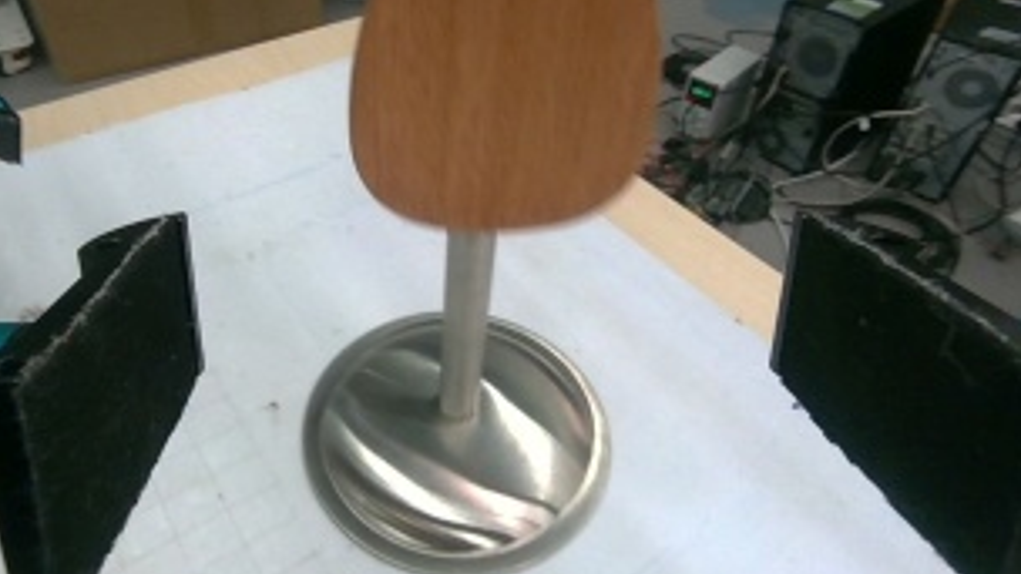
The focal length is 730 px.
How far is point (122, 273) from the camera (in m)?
0.08
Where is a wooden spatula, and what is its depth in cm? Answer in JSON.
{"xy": [505, 55], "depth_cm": 17.2}
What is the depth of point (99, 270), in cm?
7.9
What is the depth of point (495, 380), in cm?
37.1
